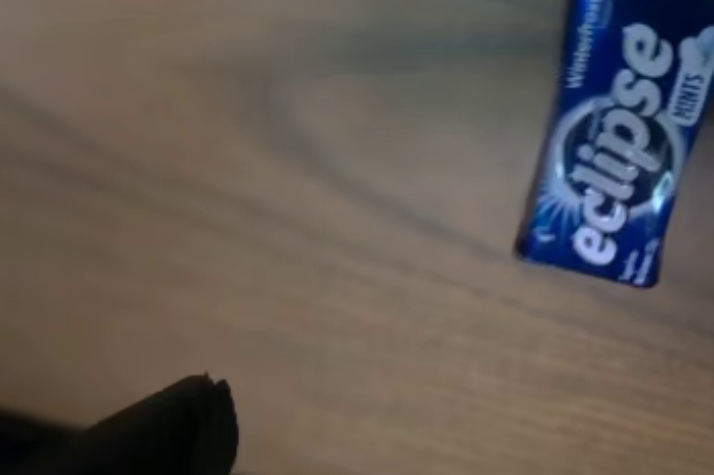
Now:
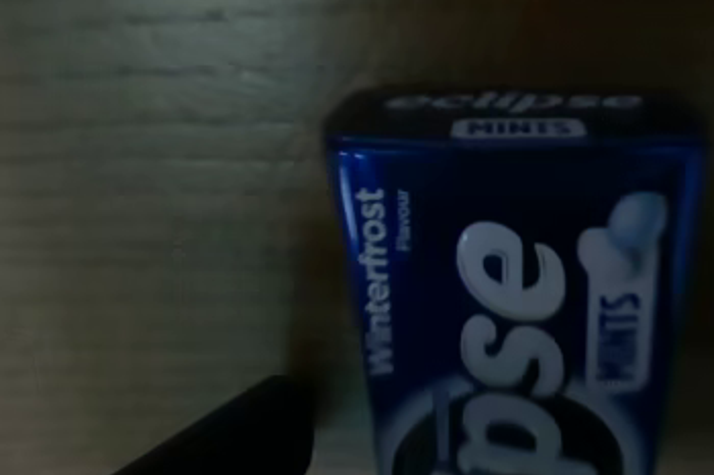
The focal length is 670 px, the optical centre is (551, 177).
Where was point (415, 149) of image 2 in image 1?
moved
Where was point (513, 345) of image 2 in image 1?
moved
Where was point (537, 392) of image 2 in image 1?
moved
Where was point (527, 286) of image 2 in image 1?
moved
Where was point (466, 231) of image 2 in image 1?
moved
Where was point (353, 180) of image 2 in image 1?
moved
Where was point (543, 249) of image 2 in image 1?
moved
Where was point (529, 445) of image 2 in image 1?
moved
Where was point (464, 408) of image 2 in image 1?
moved
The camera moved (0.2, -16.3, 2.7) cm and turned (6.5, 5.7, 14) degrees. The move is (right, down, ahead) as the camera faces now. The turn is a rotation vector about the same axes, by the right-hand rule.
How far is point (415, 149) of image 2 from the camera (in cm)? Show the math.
Match in image 1: it moved, so can't triangulate
Estimated depth ≈ 6.5 cm
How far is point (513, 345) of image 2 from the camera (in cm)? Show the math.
Match in image 1: it moved, so can't triangulate
Estimated depth ≈ 7.2 cm
